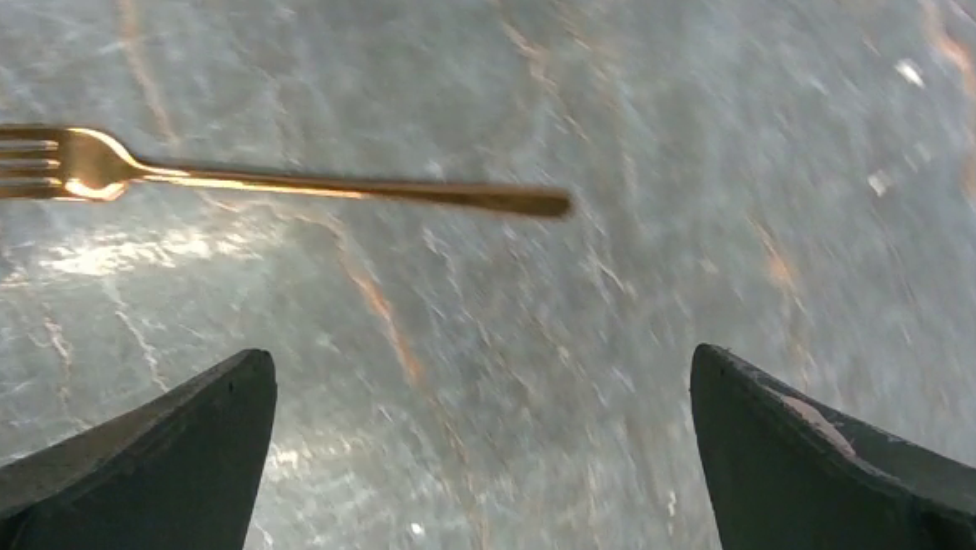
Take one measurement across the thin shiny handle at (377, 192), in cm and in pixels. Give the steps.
Actual size ≈ 15.1 cm
Edges: (144, 180), (571, 203)
Size in pixels = √((571 - 144)² + (203 - 180)²) = 428 px
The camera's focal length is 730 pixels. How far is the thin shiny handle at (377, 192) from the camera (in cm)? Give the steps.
Depth = focal length × actual size / size in pixels = 730 × 15.1 / 428 = 25.8 cm
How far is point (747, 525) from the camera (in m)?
0.118
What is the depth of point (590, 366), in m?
0.316
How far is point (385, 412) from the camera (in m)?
0.298
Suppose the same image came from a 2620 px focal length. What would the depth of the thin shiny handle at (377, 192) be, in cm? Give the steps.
Depth = focal length × actual size / size in pixels = 2620 × 15.1 / 428 = 92.4 cm
